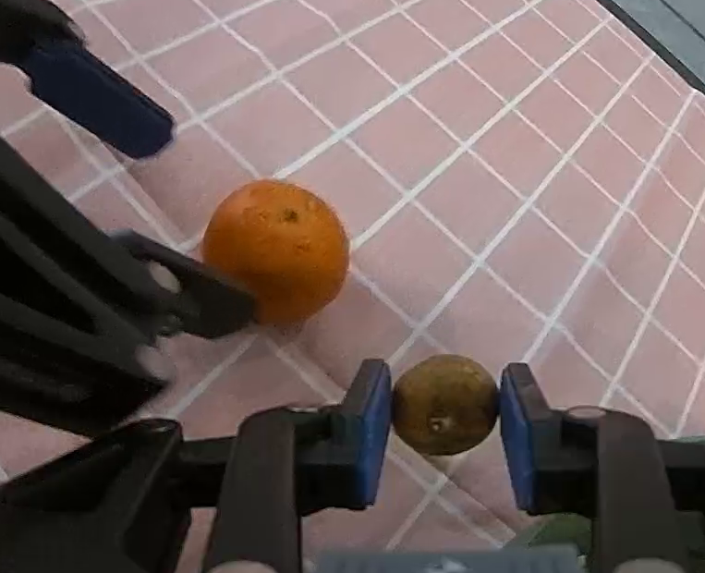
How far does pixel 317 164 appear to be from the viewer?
0.271 metres

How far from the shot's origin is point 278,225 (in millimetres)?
209

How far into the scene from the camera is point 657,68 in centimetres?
40.8

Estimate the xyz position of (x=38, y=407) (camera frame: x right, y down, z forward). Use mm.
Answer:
(-46, 18, 94)

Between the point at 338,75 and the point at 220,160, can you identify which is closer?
the point at 220,160

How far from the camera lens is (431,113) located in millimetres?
309

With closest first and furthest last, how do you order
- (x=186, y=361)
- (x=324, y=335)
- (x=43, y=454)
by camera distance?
(x=43, y=454) < (x=186, y=361) < (x=324, y=335)

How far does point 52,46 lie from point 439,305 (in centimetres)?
16.5

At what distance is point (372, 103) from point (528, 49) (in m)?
0.123

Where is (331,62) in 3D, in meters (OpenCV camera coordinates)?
(-0.011, -0.100, 0.301)

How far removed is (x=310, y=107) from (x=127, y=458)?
0.214 m

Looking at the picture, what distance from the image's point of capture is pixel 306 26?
308 mm

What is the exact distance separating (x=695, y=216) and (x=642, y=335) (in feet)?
0.335

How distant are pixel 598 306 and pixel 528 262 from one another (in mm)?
38

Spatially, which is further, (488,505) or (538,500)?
(488,505)

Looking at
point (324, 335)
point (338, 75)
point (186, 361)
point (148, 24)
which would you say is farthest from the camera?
point (338, 75)

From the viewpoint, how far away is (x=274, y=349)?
8.98 inches

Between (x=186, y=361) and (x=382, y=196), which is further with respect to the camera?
(x=382, y=196)

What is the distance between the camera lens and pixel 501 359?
256 millimetres

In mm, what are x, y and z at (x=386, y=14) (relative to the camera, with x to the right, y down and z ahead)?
(15, -137, 332)

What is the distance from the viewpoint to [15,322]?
3.31 inches

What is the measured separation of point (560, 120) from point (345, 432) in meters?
0.280

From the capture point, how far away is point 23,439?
0.186 meters
